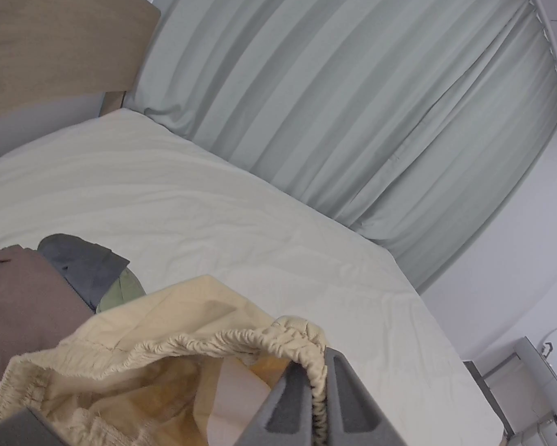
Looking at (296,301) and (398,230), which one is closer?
(296,301)

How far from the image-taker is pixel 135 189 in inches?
19.91

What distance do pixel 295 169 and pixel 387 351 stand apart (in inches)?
39.13

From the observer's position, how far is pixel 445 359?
63.9 centimetres

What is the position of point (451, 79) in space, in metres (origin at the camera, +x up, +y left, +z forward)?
(0.909, -0.989, 0.871)

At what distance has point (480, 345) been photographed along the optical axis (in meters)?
1.237

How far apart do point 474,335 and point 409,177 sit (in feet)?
5.427

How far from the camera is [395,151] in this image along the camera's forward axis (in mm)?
1117

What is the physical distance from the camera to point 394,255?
5.240ft

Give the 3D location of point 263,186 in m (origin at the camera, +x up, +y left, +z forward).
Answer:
(0.185, 0.077, 1.090)

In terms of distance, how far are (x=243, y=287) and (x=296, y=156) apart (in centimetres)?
86.4

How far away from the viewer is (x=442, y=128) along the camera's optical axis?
1.014m

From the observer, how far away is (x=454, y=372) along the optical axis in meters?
0.577

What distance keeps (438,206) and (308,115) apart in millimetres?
1182

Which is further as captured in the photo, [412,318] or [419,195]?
[419,195]

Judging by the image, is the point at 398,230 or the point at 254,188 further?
the point at 398,230

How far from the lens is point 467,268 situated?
1.486 meters

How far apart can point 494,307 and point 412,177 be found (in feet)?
4.928

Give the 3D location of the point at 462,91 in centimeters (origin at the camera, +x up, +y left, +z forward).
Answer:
(83.5, -105.5, 85.9)

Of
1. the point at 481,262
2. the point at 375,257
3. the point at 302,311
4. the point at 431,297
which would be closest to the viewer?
the point at 302,311

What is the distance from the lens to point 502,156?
1.089 m

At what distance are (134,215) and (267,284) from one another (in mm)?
354

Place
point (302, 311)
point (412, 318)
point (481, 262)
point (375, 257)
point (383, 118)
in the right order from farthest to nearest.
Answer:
point (481, 262)
point (375, 257)
point (383, 118)
point (412, 318)
point (302, 311)
